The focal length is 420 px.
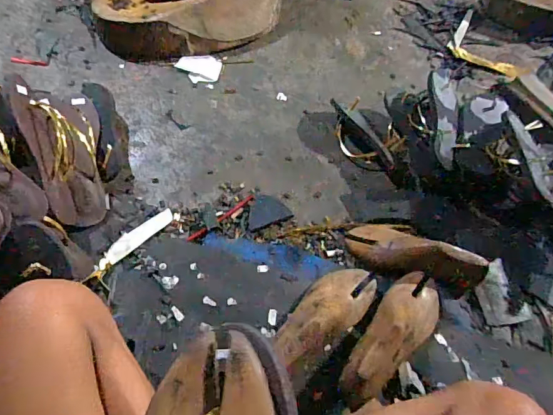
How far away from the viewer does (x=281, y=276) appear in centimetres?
71.6

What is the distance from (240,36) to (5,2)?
618 millimetres

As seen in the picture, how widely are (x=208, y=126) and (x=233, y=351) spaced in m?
0.684

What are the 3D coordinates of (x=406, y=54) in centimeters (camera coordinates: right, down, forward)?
(32.5, -38.4, 104.2)

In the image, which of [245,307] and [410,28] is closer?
[245,307]

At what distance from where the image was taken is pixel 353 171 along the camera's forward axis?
0.853m

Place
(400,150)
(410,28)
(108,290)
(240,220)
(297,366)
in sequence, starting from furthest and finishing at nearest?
(410,28), (400,150), (240,220), (108,290), (297,366)

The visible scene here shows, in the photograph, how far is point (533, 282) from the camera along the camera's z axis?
77.3cm

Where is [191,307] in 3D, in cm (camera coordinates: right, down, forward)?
(-13.6, 15.6, 66.2)

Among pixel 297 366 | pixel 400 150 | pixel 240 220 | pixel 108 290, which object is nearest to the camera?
pixel 297 366

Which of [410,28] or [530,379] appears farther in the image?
[410,28]

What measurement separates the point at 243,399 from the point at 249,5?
93.1 cm

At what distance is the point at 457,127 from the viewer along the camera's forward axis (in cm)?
83.1

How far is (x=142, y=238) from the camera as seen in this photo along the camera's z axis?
709 mm

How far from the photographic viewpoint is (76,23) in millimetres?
982

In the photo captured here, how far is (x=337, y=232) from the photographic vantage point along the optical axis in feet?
2.559

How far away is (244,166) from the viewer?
824 mm

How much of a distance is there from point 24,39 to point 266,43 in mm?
583

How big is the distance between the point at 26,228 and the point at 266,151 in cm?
46.0

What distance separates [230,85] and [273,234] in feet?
1.221

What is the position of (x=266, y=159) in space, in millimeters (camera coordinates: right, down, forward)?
(-21, -97, 838)

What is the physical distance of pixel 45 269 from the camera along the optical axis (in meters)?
0.550

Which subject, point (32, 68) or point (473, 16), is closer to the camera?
point (32, 68)
